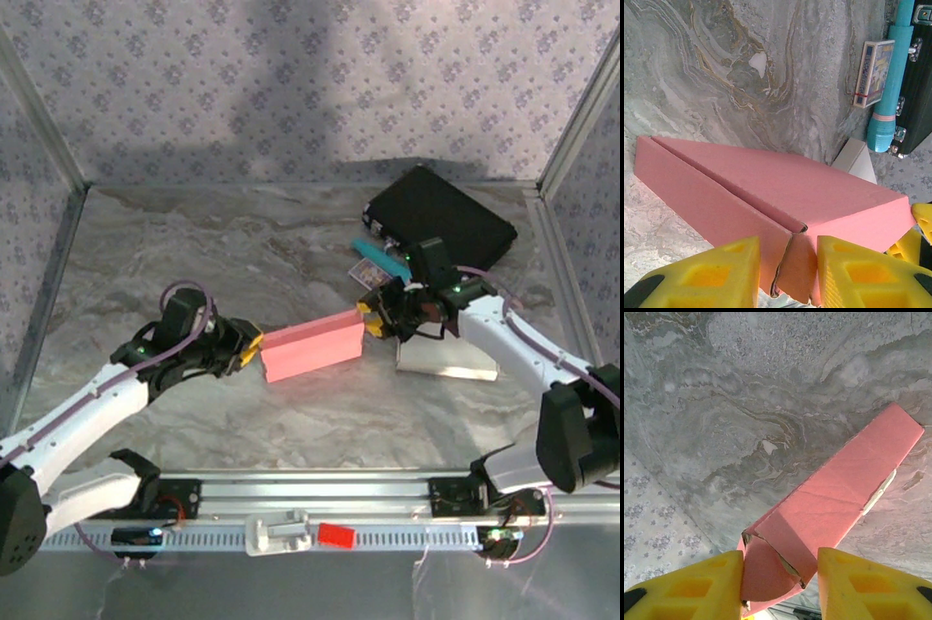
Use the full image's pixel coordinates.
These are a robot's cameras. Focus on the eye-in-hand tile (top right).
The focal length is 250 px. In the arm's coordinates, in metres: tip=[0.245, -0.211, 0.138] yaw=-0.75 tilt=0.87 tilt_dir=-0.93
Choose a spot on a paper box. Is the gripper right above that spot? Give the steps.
Paper box: at (786, 185)
Going straight down, the gripper lands at: (775, 240)
Error right in the image ≈ 0.041 m
Error up in the image ≈ -0.014 m (measured parallel to the ground, though from here the point appears above the landing spot)
Image right, in the arm's axes = (cos(yaw), sin(yaw)) = (cos(-0.75), sin(-0.75)) = (0.732, -0.682)
Image up, in the arm's axes = (-sin(yaw), cos(yaw)) = (0.682, 0.732)
Move = error right × image right + error up × image up = 0.041 × (0.732, -0.682) + (-0.014) × (0.682, 0.732) = (0.020, -0.038) m
Target = tip + move = (0.245, -0.211) + (0.020, -0.038) = (0.265, -0.249) m
Length of the move = √(0.020² + (-0.038)²) = 0.043 m
Lined up (within 0.02 m)? 0.043 ≥ 0.02, so no
